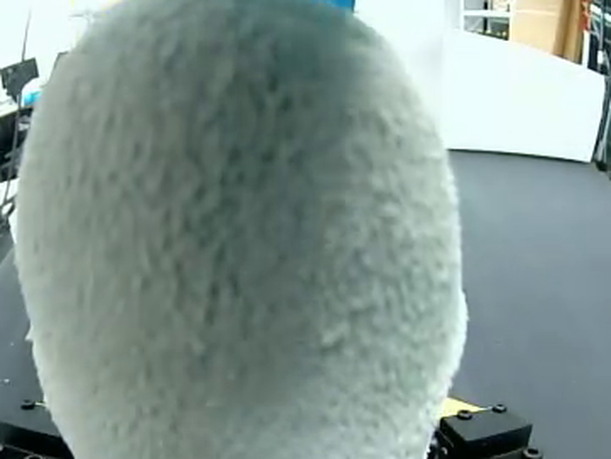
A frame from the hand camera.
How far back from the lens is the spot at pixel column 513, row 312? Answer in a sentence.

In this image, the depth of the spot at pixel column 513, row 312 is roughly 16.6 cm.

Work out how far the spot at pixel column 533, row 207 is from the camera's viewpoint. Answer in a sentence.

Looking through the camera, the spot at pixel column 533, row 207 is about 27.8 cm away.

Estimate the true distance between the spot at pixel column 513, row 312 and the spot at pixel column 520, row 190. Answer in a sentence.

Measured in 3D, the distance from the spot at pixel column 513, row 312 to the spot at pixel column 520, row 190 is 19.4 cm.

How far is the spot at pixel column 486, row 16 to the spot at pixel column 533, row 207? Answer in a sentence.

The segment joining the spot at pixel column 486, row 16 and the spot at pixel column 533, row 207 has a length of 470.3 cm.

